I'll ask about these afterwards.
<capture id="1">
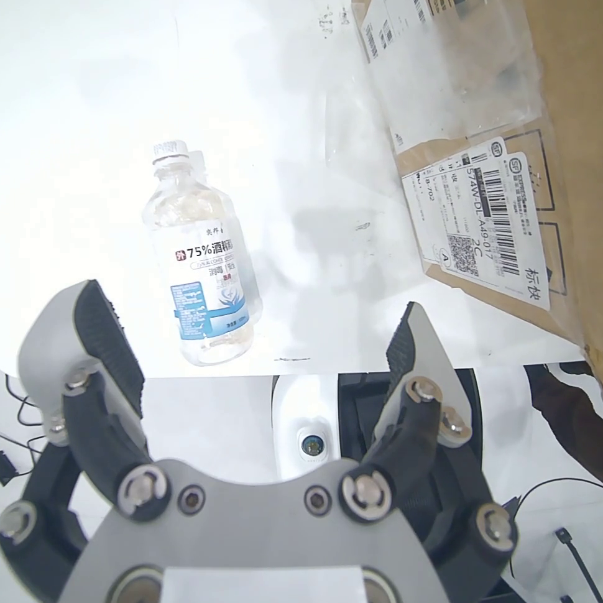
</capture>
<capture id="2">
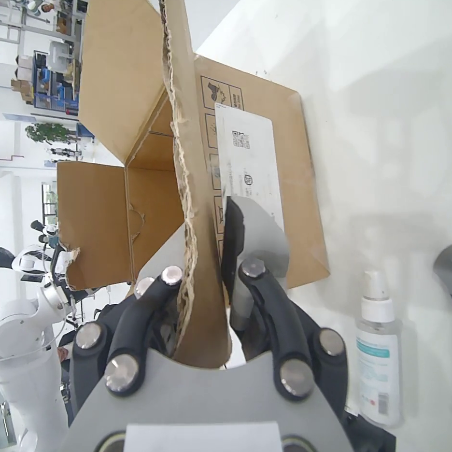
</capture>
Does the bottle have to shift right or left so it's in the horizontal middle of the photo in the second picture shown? left
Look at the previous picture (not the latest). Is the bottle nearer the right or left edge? left
